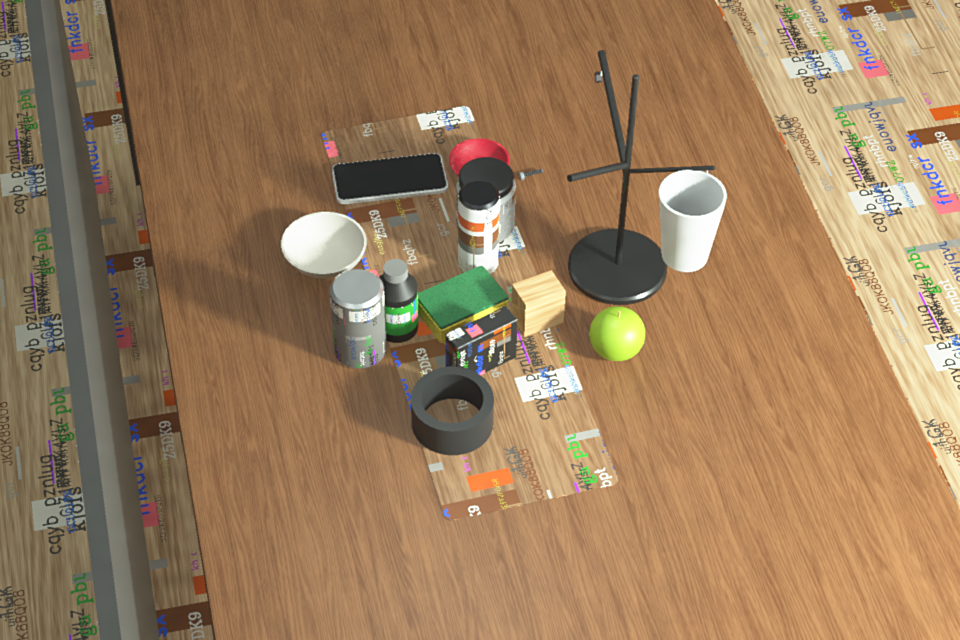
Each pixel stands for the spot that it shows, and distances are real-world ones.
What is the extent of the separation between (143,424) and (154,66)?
691 mm

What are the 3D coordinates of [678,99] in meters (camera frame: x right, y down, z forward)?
(0.286, -0.318, 2.788)

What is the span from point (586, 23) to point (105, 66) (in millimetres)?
1296

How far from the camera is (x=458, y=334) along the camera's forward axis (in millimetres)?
2389

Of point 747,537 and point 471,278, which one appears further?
point 471,278

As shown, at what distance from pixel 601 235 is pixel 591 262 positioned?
5.2cm

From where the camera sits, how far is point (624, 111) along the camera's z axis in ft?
9.09

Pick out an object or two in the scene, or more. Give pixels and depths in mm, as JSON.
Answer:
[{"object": "bottle", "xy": [399, 302], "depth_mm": 2418}, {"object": "block", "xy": [538, 303], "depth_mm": 2449}]

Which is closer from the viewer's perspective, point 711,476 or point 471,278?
point 711,476

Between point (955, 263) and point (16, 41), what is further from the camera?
point (16, 41)

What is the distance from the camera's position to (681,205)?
95.08 inches

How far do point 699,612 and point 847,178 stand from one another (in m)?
1.61

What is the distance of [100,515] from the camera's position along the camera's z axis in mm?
1928

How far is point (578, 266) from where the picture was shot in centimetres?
255.1

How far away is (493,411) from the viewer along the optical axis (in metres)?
2.37

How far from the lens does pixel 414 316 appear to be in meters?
2.46

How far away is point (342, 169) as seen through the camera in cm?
267.2

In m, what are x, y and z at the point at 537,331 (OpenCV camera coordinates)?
(0.074, 0.015, 2.491)
